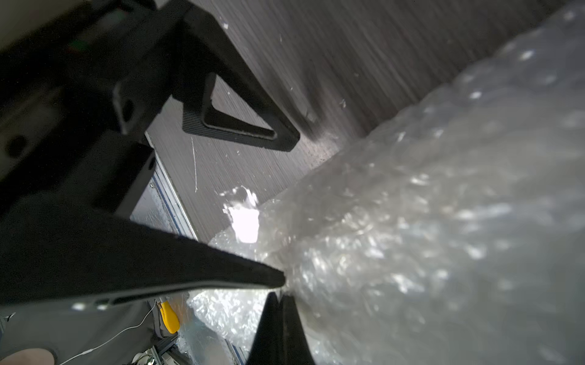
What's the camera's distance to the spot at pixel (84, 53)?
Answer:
Close to 6.9 centimetres.
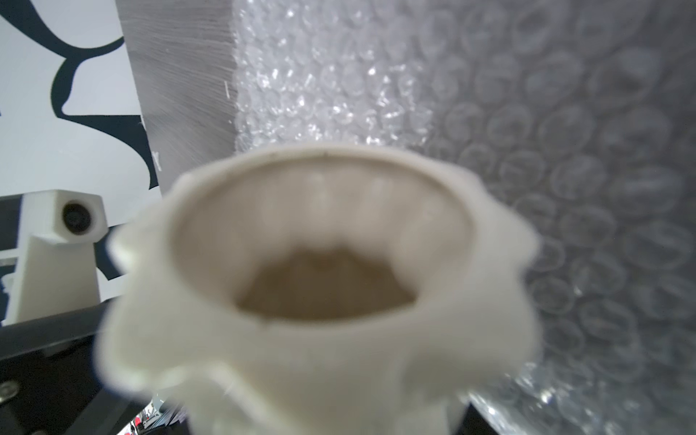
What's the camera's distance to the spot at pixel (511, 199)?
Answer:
Close to 6.4 centimetres.
